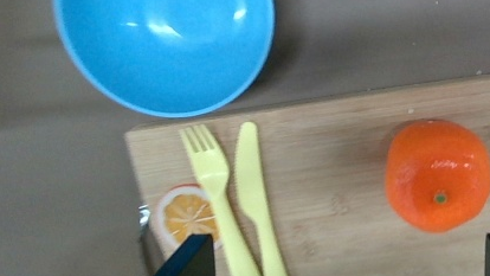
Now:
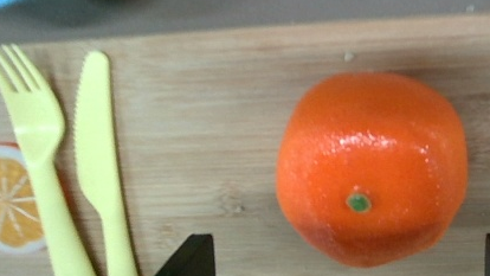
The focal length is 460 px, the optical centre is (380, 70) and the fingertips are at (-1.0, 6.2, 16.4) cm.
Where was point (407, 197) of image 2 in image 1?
[465, 193]
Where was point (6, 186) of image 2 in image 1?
[191, 212]
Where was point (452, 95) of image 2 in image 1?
[474, 127]
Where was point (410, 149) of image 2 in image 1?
[464, 167]
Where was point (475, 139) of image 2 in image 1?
[489, 151]
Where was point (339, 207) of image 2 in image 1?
[429, 202]
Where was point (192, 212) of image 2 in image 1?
[314, 215]
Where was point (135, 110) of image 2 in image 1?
[275, 155]
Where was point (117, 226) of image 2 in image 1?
[267, 229]
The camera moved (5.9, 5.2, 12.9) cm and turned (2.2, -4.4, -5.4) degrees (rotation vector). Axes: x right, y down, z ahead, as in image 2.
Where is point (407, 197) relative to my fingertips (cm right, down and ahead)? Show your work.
Same point in image 1: (465, 193)
Lens distortion: small
Without the rotation = (465, 193) rotated by (-2.2, 4.4, 5.4) degrees = (490, 224)
Shift in x = 490 - 407 = 83 px
Pixels from centre = 490 - 380 = 110 px
Depth = (focal length · move right - pixels from centre · move ahead) / shift = (460 · 5.9 - 110 · 12.9) / 83 = (2714 - 1419) / 83 = 1295 / 83 = 15.6 cm
Right of the camera = (x - centre x) · depth / focal length = (407 - 380) · 15.6 / 460 = 0.9 cm
Down from the camera = (y - centre y) · depth / focal length = (197 - 70) · 15.6 / 460 = 4.3 cm
From the fingertips = (right, down, depth) - fingertips = (0.9, 4.3, 15.6) - (-1.0, 6.2, 16.4) = (1.9, -1.9, -0.8) cm
Would the fingertips close on that exact spot? no
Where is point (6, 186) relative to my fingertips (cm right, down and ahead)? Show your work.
Same point in image 1: (191, 212)
Lens distortion: small
Without the rotation = (191, 212) rotated by (-2.2, 4.4, 5.4) degrees = (216, 211)
Shift in x = 216 - 6 = 210 px
Pixels from centre = 216 - 380 = -164 px
Depth = (focal length · move right - pixels from centre · move ahead) / shift = (460 · 5.9 - (-164) · 12.9) / 210 = (2714 - (-2115.6)) / 210 = 4829.6 / 210 = 23.0 cm
Right of the camera ≈ -18.9 cm
Down from the camera ≈ 5.9 cm
From the fingertips = (right, down, depth) - fingertips = (-18.9, 5.9, 23.0) - (-1.0, 6.2, 16.4) = (-17.9, -0.3, 6.6) cm
Would the fingertips close on that exact spot? no
